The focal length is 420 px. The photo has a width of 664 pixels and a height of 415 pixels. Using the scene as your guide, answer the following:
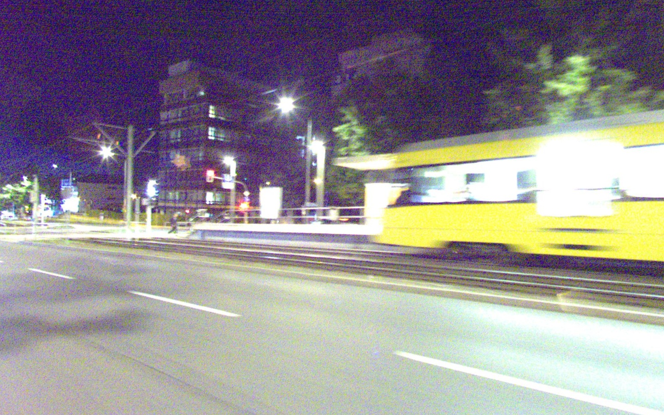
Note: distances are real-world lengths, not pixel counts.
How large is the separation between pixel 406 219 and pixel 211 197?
219 feet

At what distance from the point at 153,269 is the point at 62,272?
2348mm

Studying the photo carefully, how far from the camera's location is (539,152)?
10932 millimetres

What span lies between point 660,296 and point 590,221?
258 centimetres

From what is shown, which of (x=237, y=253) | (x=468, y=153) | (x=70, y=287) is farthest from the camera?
(x=237, y=253)

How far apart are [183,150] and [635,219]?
78.0 meters

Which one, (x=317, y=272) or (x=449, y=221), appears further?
(x=449, y=221)

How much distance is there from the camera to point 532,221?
431 inches

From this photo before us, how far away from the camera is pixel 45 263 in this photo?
13212 mm

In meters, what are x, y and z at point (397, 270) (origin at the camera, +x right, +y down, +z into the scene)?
(1.83, 1.72, 11.90)

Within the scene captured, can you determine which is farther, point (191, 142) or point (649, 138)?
point (191, 142)

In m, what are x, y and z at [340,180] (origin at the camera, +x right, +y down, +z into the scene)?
(0.88, -2.67, 43.76)

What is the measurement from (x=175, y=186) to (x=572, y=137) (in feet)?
253

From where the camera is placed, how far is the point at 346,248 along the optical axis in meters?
19.6

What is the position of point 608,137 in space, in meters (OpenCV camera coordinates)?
(6.42, -1.58, 9.94)

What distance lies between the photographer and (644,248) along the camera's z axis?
9.42 metres

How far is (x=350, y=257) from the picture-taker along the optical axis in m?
15.6

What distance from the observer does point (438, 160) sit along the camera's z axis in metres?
12.8

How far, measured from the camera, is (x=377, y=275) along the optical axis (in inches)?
406

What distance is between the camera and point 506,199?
11573mm

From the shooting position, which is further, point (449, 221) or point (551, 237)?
point (449, 221)

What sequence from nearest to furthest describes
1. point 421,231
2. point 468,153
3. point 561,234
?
point 561,234, point 468,153, point 421,231

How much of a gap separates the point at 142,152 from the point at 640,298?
27.4m
